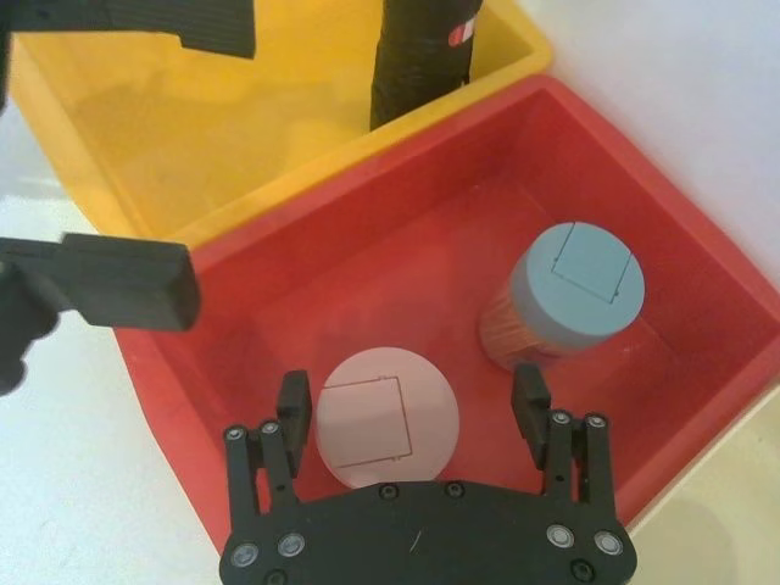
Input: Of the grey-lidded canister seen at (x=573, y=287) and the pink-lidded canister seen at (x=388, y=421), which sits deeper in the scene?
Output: grey-lidded canister
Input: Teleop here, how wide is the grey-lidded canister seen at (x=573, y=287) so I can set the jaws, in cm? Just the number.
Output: 4.6
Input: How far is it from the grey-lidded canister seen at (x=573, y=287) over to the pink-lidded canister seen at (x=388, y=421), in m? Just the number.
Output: 0.089
